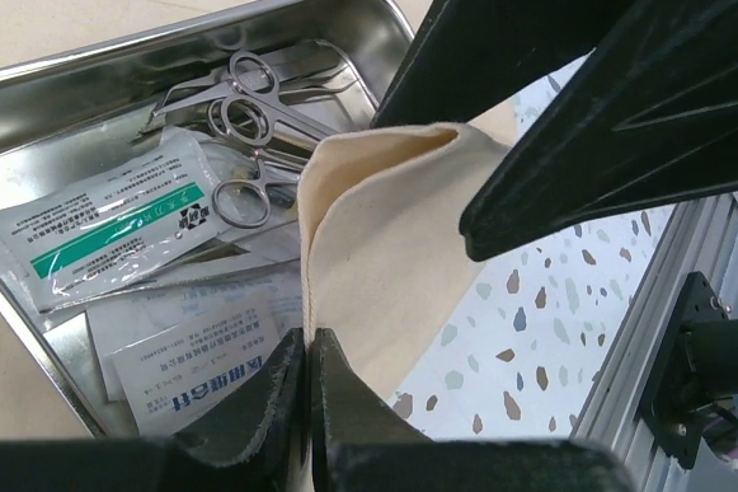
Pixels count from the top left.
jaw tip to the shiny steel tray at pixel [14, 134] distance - 141 mm.
